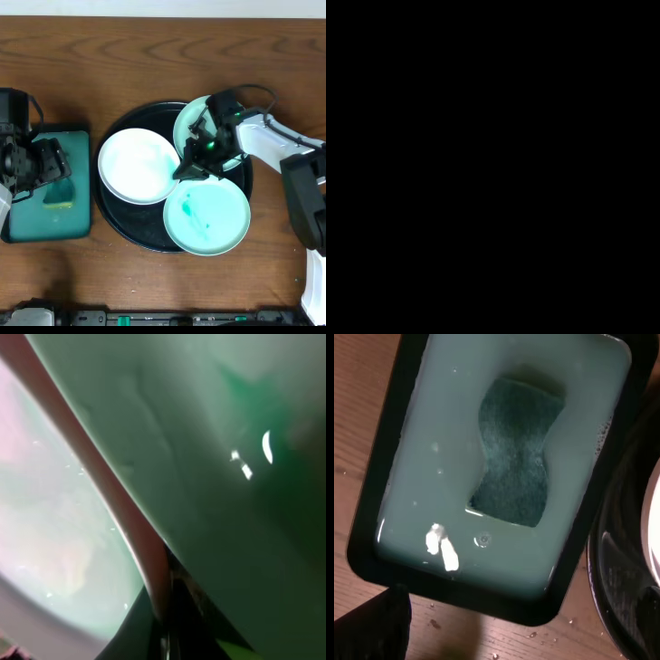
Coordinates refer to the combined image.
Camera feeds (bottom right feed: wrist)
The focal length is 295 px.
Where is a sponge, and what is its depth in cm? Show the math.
Position in the image: (515, 452)
Endpoints: (501, 519), (526, 385)
Size in the image = √((526 − 501)² + (519 − 385)²) = 136 px
Actual size ≈ 11.9 cm
Depth = focal length × actual size / size in the image = 295 × 11.9 / 136 = 25.8 cm
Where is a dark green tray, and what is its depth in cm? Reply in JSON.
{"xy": [378, 506], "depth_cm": 26.7}
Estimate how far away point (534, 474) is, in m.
0.25
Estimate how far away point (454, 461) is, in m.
0.27
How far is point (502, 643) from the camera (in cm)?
30.7
